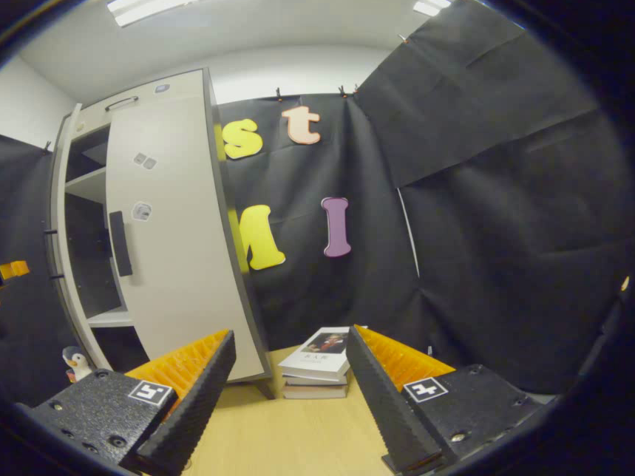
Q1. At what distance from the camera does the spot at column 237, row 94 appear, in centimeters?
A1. 113.9 centimeters

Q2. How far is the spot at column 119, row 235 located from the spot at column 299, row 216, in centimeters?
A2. 75.9 centimeters

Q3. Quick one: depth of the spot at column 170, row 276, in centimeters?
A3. 43.2 centimeters

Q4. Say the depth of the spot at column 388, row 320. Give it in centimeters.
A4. 111.7 centimeters

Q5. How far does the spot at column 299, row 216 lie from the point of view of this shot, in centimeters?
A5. 105.3 centimeters

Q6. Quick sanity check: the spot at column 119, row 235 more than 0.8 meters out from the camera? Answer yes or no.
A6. no

